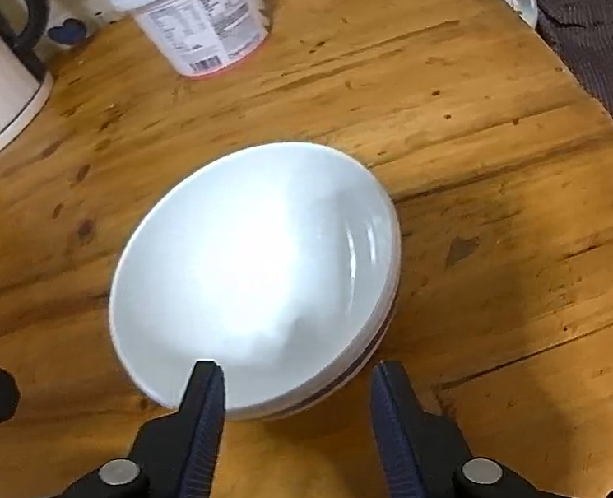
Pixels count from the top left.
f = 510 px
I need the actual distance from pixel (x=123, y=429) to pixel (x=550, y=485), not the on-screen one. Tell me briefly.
It's about 19.0 cm.
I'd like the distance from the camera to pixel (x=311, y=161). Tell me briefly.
It's roughly 19.6 cm from the lens.
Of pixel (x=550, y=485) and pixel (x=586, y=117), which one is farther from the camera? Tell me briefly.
Pixel (x=586, y=117) is farther.
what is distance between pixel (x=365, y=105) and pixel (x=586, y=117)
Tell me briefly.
They're about 13.0 cm apart.
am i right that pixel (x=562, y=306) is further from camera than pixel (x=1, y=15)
no
